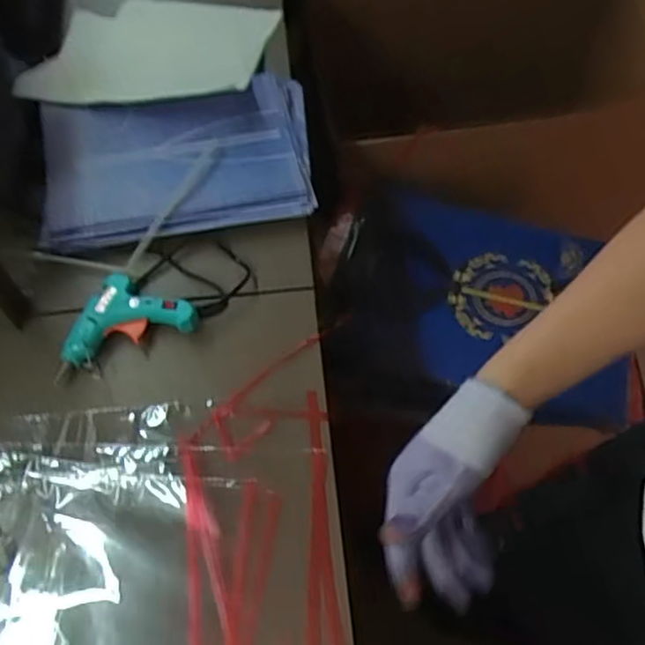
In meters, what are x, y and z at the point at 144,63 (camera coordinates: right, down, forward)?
(-0.344, -0.503, 1.235)

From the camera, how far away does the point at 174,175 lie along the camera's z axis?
0.770 meters

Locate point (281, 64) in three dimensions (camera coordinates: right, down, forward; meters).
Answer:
(-0.084, -0.526, 1.300)

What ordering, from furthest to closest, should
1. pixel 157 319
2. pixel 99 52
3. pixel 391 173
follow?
pixel 99 52 → pixel 391 173 → pixel 157 319

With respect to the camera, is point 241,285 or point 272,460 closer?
point 272,460

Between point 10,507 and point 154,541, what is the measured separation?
13.8cm

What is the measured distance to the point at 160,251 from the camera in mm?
710

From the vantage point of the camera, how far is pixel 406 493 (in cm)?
42.2

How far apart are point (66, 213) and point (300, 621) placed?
1.603ft

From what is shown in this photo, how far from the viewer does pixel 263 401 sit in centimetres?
60.2

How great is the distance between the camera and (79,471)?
567mm

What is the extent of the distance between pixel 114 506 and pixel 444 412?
300 mm

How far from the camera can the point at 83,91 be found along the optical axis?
877mm

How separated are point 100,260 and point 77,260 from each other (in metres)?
0.025

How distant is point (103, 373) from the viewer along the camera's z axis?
63.1cm

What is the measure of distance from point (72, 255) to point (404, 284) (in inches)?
17.09

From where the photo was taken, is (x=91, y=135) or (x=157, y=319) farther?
(x=91, y=135)

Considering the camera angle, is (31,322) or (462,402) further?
(31,322)

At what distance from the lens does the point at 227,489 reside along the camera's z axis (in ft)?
1.802

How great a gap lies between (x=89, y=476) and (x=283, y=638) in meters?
0.219

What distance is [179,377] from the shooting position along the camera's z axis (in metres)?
0.649

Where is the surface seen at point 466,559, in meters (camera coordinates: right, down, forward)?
(0.102, 0.168, 0.451)

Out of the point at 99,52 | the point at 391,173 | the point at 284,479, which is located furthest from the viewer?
the point at 99,52
